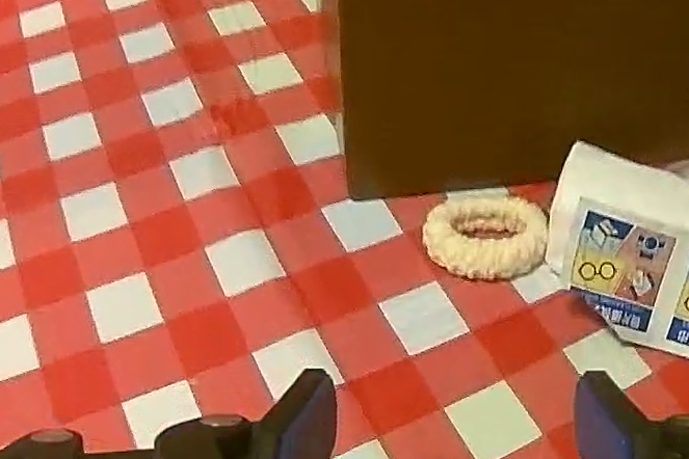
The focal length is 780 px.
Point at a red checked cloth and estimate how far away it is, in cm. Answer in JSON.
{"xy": [88, 212], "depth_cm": 32.3}
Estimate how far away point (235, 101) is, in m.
0.380
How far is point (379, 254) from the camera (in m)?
0.327
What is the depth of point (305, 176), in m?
0.351
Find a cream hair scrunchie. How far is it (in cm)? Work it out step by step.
Pixel: (457, 226)
Edge pixels: (423, 237), (546, 237)
Apparent size = 546 - 423 = 123 px
Actual size ≈ 5.1 cm
Distance = focal length × actual size / apparent size = 780 × 5.1 / 123 = 32.3 cm
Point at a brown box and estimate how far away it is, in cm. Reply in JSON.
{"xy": [469, 76], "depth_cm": 30.1}
